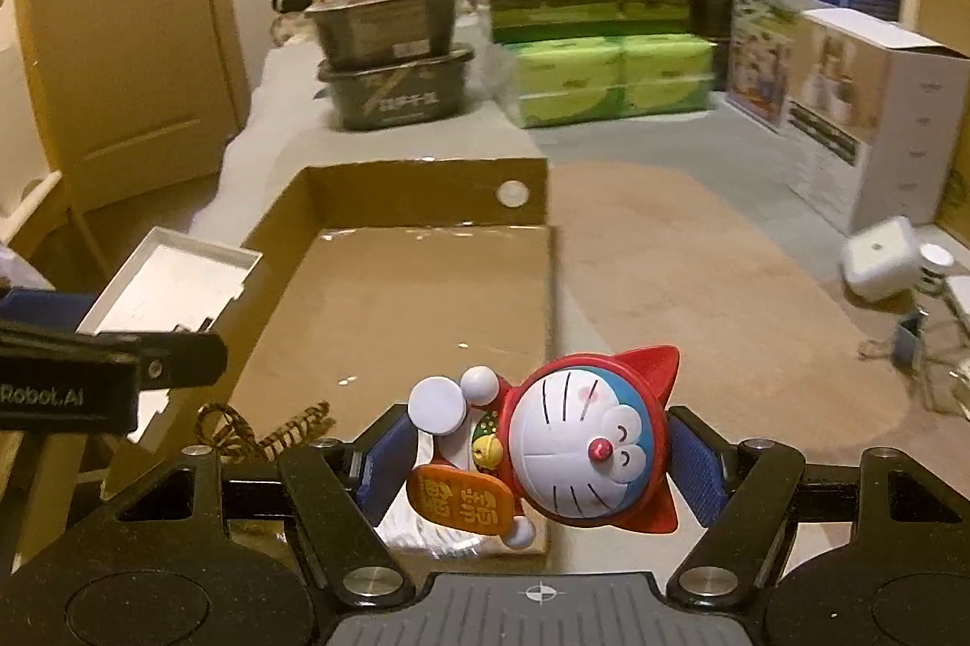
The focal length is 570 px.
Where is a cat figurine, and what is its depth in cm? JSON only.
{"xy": [573, 442], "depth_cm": 11.6}
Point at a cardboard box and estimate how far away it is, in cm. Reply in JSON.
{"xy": [875, 100], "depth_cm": 39.9}
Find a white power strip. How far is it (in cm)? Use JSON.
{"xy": [968, 297], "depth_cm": 36.7}
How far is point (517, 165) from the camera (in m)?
0.46
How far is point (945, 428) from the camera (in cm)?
29.3
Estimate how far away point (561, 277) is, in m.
0.44
